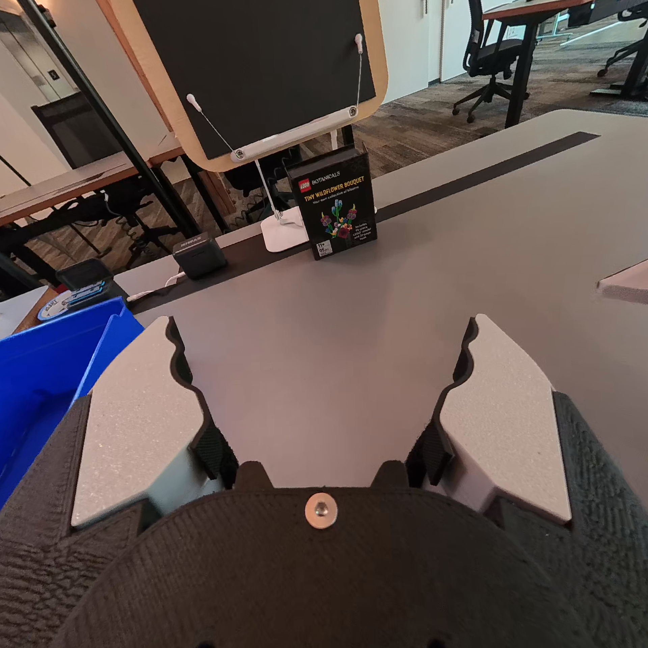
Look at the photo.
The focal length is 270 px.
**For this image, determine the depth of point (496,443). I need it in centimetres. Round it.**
about 6 cm

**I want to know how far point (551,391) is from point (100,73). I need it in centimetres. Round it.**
about 598 cm

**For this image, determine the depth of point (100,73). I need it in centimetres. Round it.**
about 376 cm

